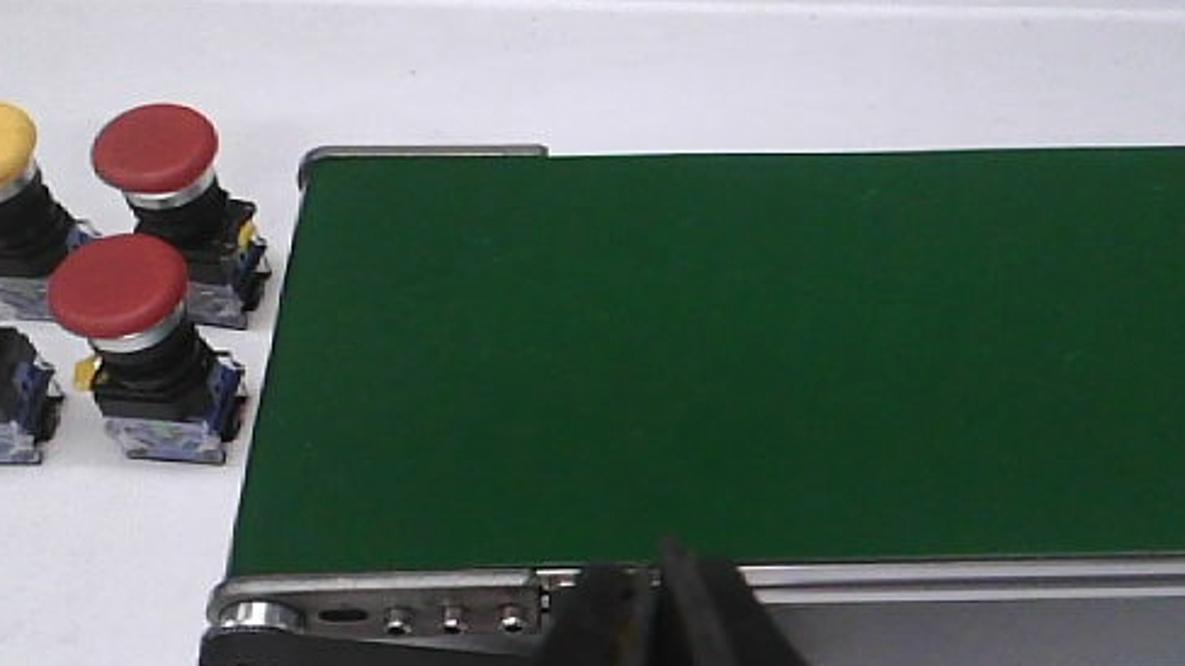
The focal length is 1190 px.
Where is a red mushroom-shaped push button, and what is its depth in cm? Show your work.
Location: (117, 288)
Edge pixels: (49, 286), (185, 286)
Apparent size = 185 − 49 = 136 px
Real size ≈ 3.7 cm
Distance from the camera = focal length × real size ÷ apparent size = 1190 × 3.7 ÷ 136 = 32.4 cm
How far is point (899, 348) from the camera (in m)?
0.341
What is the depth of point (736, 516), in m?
0.307
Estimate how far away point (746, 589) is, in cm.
11.2
